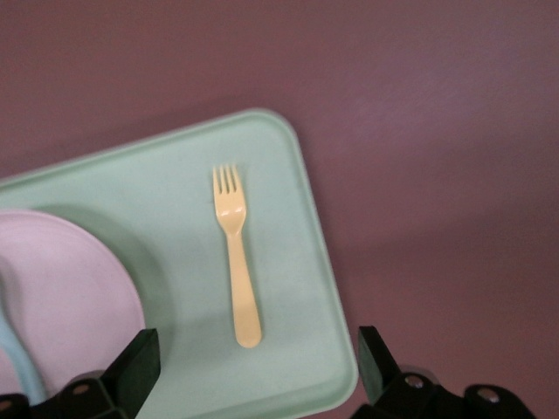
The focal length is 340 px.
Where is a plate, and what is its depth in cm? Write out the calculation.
Location: (72, 305)
Edges: (6, 313), (116, 258)
Span in pixels = √((116 - 6)² + (313 - 258)²) = 123 px
Physical span ≈ 10.6 cm
Distance from the camera = focal length × physical span / span in pixels = 340 × 10.6 / 123 = 29.3 cm
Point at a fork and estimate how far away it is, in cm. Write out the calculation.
Location: (228, 192)
Edges: (224, 167), (253, 346)
Span in pixels = √((253 - 224)² + (346 - 167)²) = 181 px
Physical span ≈ 15.3 cm
Distance from the camera = focal length × physical span / span in pixels = 340 × 15.3 / 181 = 28.7 cm
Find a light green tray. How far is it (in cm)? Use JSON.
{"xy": [141, 195], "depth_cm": 27.8}
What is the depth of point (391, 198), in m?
0.282
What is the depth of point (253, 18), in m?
0.268
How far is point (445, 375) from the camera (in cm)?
29.9
